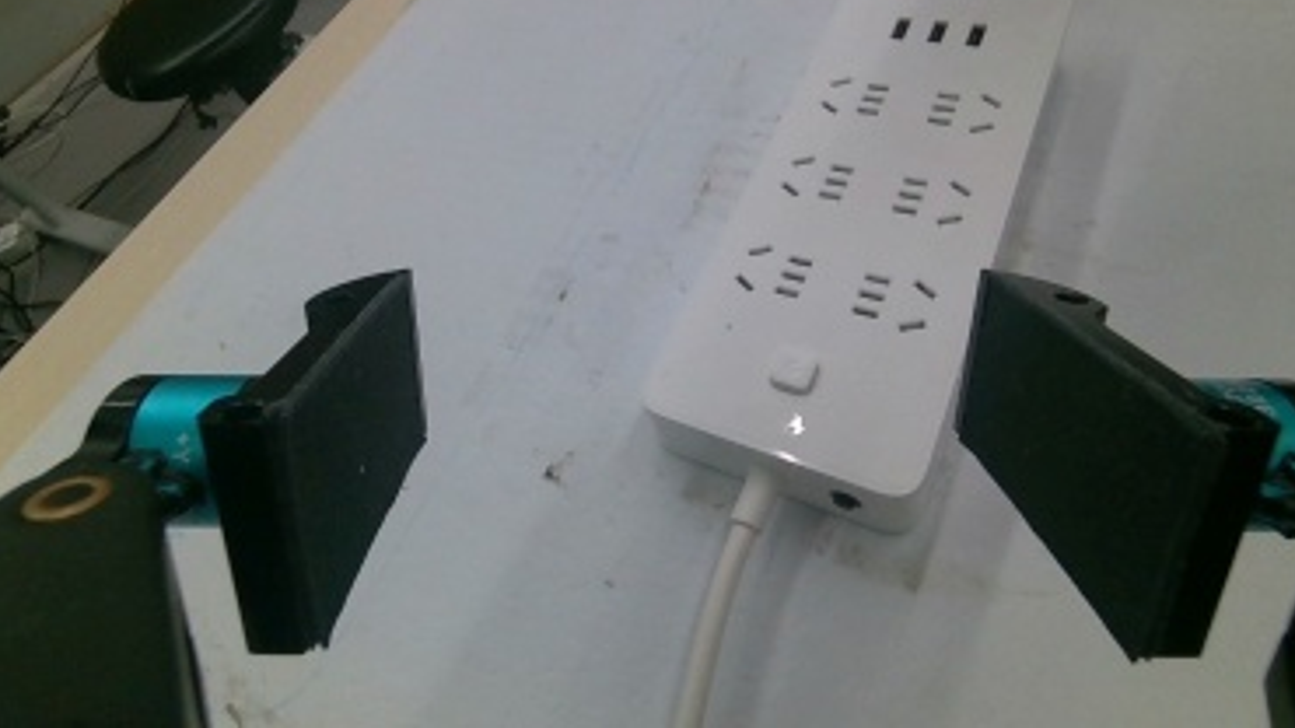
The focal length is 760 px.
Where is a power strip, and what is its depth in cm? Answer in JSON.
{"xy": [810, 365], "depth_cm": 22.1}
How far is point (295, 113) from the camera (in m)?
0.465
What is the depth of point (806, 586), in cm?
21.5
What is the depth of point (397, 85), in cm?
43.0
